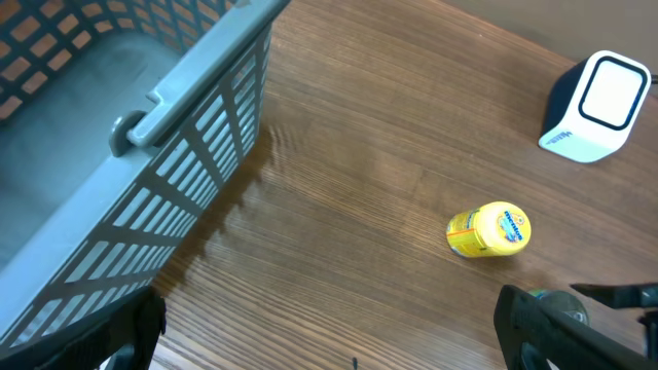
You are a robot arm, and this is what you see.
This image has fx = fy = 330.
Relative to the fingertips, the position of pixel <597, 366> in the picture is lower.
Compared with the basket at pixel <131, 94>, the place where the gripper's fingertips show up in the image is lower.
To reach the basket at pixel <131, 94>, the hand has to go left.
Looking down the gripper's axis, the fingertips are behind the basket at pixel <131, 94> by 335 mm.
